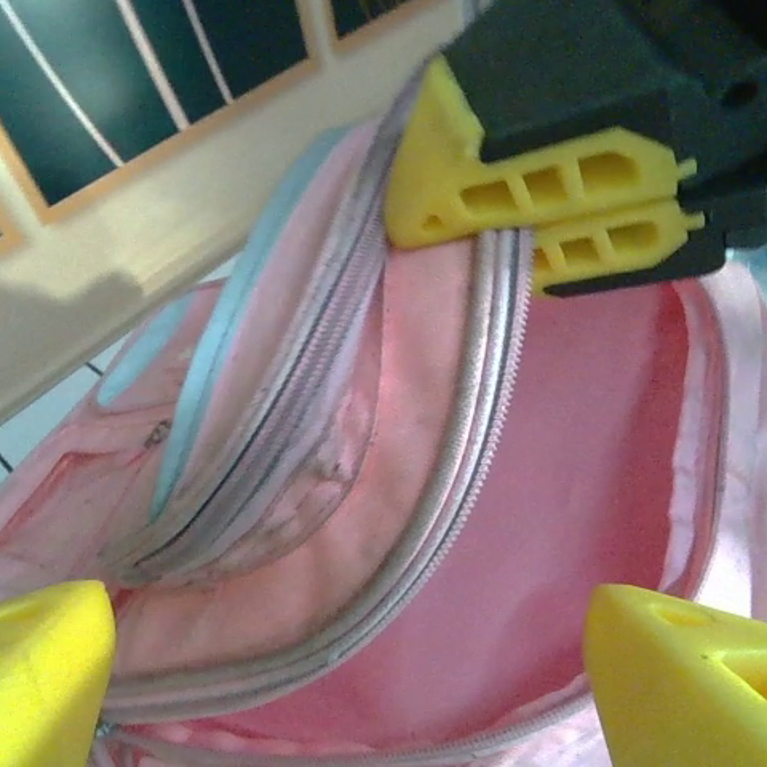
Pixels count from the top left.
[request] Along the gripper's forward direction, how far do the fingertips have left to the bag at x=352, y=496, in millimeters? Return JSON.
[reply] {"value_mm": 49}
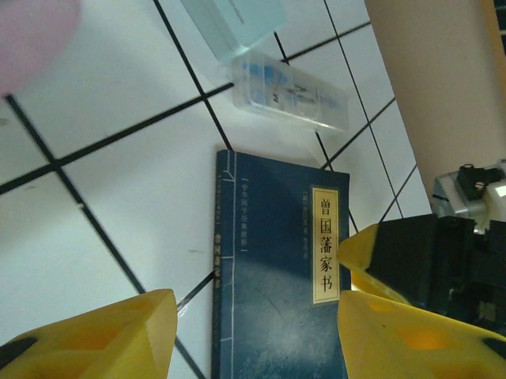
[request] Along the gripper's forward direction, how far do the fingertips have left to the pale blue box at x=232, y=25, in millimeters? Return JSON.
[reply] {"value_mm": 156}
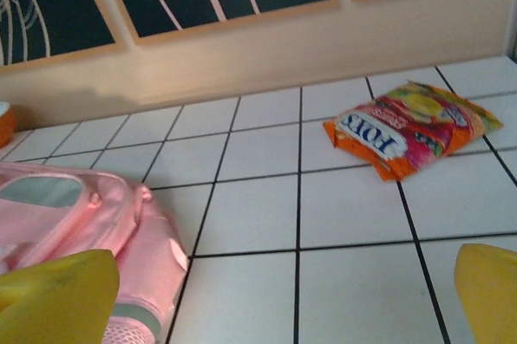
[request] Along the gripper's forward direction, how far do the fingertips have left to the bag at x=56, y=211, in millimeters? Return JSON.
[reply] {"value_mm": 173}
